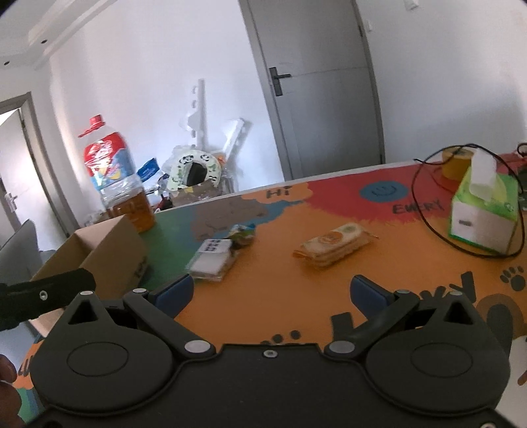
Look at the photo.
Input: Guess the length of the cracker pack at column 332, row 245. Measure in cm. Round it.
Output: 9 centimetres
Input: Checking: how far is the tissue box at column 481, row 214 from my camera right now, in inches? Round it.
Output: 8 inches
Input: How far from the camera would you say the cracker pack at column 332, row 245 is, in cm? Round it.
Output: 29 centimetres
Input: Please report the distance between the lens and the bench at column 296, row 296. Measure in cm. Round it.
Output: 26 centimetres
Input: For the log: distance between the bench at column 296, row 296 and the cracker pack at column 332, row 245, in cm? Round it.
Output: 7 centimetres
